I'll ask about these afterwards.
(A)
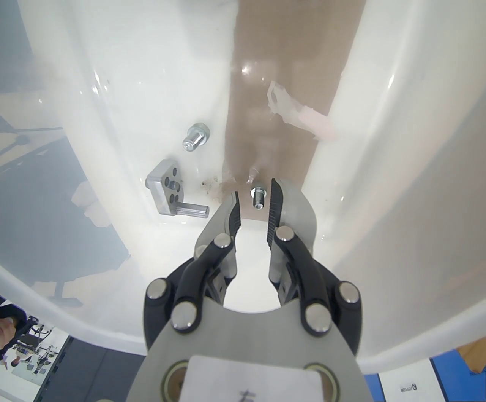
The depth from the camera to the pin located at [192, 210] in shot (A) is 14.3 centimetres.
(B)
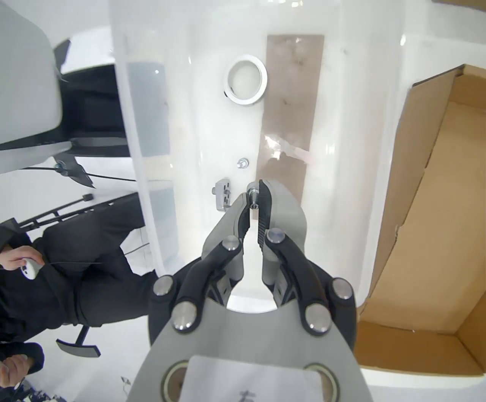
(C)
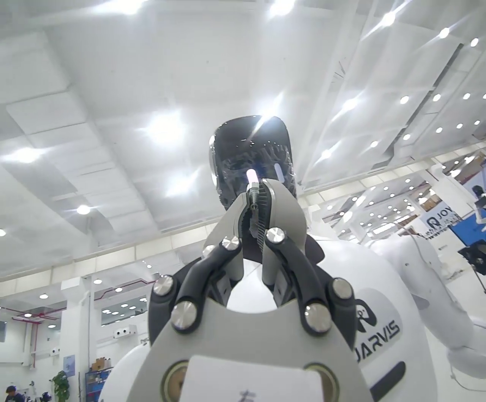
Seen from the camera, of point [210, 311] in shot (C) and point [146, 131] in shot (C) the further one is point [146, 131] in shot (C).
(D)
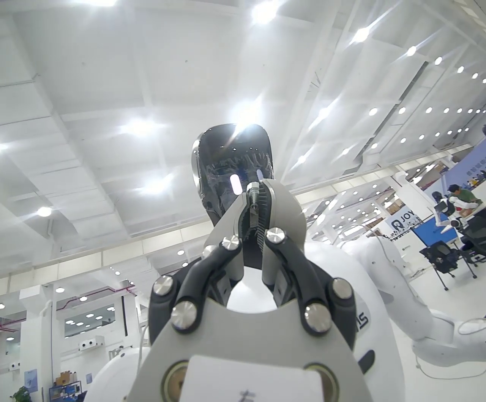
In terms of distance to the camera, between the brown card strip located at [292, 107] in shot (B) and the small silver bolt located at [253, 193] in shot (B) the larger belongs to the brown card strip.
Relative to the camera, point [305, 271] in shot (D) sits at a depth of 7.3 centimetres.
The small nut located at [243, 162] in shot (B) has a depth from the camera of 22.5 centimetres.
